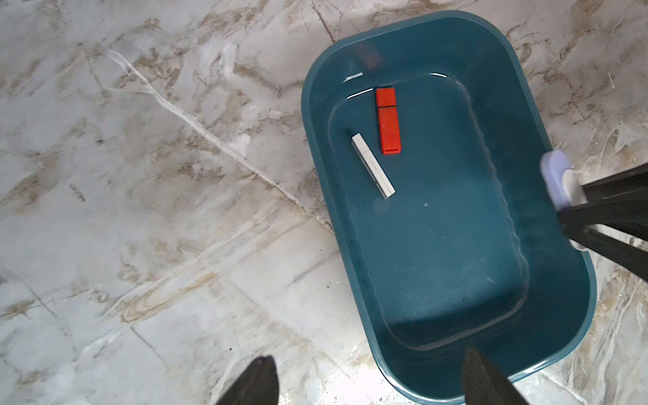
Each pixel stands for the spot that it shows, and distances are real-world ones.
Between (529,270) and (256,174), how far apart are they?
9.74 inches

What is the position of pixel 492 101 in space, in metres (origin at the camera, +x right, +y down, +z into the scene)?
(0.141, -0.079, 0.249)

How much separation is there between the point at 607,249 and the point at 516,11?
0.785 feet

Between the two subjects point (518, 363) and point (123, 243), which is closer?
point (518, 363)

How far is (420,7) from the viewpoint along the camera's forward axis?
0.287 m

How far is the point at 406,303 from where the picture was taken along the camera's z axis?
0.266m

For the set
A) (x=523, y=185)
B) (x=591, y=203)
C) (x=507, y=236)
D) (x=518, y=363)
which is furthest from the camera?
(x=507, y=236)

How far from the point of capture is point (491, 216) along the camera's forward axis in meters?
0.267

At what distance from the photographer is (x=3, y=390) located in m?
0.285

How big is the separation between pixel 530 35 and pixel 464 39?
106 millimetres

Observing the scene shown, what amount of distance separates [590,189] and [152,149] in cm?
32.0

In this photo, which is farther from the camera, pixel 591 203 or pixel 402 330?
pixel 402 330

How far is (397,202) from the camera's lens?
272 millimetres

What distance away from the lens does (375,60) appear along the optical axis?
24.9 cm

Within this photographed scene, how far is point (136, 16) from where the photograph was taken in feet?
0.984

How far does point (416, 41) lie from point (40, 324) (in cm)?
35.3

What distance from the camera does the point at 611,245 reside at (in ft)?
0.490

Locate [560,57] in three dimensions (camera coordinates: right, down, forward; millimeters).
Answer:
(228, -131, 276)

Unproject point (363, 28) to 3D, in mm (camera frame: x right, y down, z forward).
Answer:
(37, -150, 289)

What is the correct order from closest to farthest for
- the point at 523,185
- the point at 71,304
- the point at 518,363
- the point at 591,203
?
the point at 591,203
the point at 518,363
the point at 523,185
the point at 71,304

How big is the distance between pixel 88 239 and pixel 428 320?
0.279 meters

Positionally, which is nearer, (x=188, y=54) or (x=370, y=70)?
(x=370, y=70)

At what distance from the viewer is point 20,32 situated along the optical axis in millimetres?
304
